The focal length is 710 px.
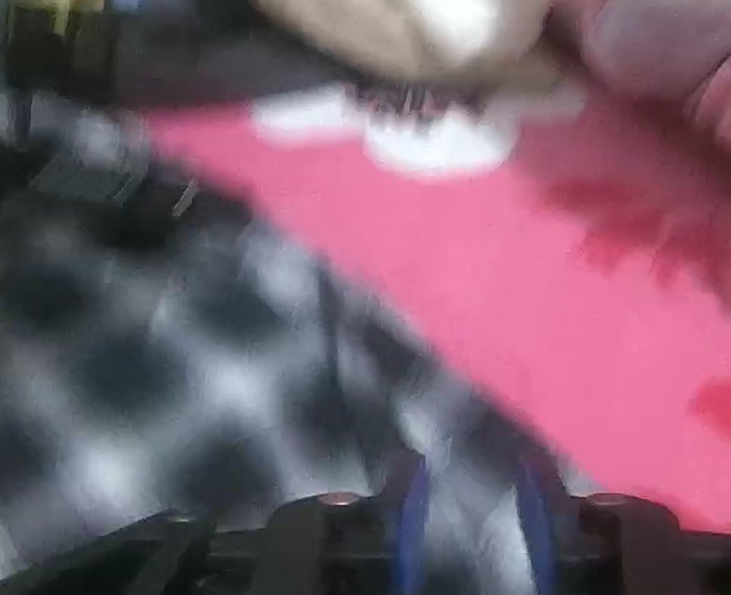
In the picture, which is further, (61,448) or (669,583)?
(61,448)

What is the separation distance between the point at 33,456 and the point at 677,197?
382 millimetres

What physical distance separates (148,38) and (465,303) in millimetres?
246

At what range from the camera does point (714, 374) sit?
31.6 centimetres

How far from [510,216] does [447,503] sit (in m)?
0.208

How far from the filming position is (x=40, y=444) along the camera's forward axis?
24.1cm

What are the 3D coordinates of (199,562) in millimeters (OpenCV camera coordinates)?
(-21, 32, 83)

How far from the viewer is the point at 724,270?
0.382 m

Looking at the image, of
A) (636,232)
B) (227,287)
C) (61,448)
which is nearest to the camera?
(61,448)

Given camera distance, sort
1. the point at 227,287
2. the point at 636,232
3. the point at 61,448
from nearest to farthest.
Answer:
the point at 61,448 → the point at 227,287 → the point at 636,232

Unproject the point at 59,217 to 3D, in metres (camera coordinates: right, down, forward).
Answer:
(-0.149, -0.039, 0.323)

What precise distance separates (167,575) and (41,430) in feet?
0.650

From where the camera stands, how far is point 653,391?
305mm

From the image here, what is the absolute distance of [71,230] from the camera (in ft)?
1.044

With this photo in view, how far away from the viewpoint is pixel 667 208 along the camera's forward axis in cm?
41.2

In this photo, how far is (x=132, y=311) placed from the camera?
11.62 inches

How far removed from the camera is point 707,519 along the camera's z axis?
25.1cm

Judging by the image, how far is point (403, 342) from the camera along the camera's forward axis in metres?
0.301

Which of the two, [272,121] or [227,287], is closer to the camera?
[227,287]

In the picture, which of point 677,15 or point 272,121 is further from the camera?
point 272,121

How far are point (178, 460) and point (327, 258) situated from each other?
143mm

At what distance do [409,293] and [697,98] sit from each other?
0.170 metres

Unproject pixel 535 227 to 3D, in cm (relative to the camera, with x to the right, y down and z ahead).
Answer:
(9.6, -4.0, 39.7)
